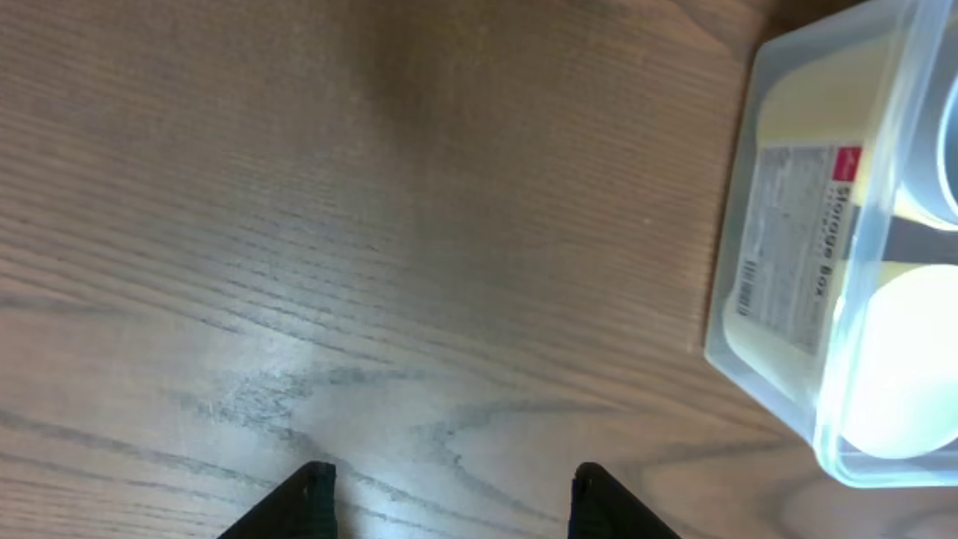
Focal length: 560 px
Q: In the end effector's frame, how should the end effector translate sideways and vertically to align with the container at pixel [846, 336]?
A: It's 5.7 in right and 1.0 in down.
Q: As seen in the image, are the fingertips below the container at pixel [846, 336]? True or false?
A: True.
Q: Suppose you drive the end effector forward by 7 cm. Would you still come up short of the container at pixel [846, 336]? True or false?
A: true
